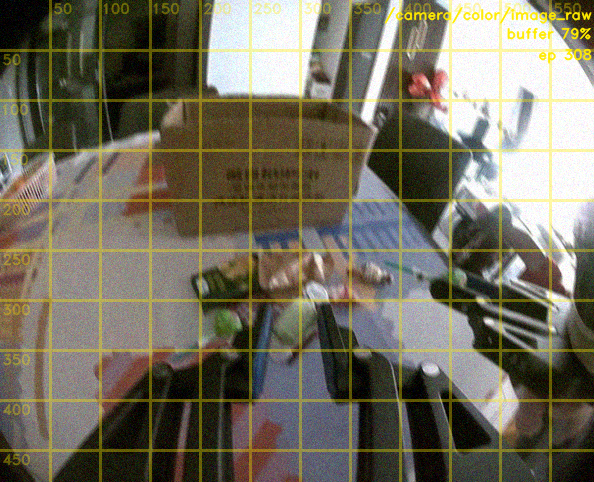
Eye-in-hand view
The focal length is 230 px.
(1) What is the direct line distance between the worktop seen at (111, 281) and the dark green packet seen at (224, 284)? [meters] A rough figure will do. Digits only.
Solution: 0.16
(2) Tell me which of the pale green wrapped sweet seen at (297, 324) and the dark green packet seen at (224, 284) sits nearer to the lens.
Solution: pale green wrapped sweet
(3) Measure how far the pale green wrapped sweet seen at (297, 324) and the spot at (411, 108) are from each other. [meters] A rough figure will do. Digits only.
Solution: 2.98
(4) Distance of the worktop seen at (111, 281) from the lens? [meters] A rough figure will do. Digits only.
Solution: 0.21
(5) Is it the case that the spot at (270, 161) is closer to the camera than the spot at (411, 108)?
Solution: yes
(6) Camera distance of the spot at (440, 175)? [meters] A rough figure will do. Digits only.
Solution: 0.60
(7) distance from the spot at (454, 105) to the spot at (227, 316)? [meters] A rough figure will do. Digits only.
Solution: 3.60
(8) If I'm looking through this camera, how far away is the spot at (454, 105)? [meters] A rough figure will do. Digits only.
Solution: 2.07
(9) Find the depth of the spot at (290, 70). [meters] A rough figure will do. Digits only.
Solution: 1.06
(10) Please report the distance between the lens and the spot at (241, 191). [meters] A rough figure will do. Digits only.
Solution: 0.25
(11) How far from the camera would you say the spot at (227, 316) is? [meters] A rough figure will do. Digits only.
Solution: 0.20
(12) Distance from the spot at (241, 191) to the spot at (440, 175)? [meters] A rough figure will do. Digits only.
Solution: 0.66
